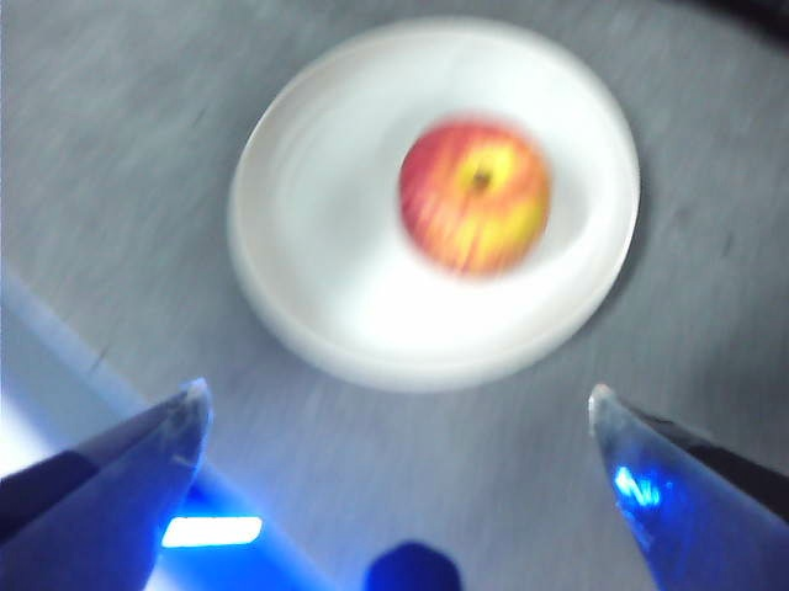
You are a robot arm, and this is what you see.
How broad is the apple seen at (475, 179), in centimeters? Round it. ~6 cm
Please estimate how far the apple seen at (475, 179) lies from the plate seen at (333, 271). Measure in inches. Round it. ~4 in
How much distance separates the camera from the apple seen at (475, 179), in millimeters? ~228 mm
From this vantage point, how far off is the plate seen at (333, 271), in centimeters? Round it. ~30 cm
